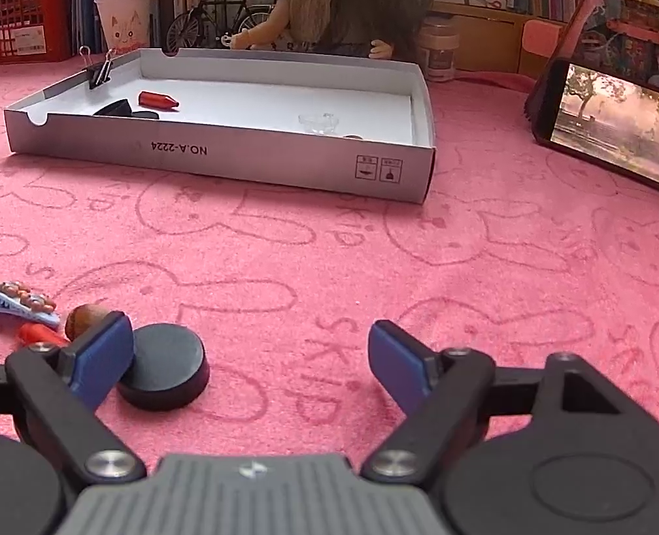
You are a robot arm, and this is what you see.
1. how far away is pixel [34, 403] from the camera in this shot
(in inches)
It's roughly 2.6 in from the lens.
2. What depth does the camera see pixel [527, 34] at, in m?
It's roughly 0.421 m from the lens.
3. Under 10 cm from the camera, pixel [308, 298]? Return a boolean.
False
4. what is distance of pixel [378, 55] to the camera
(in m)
It's 0.450 m away.
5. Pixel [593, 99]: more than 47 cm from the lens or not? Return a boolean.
False
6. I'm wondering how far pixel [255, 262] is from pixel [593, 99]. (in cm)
Somewhere around 32.5 cm.
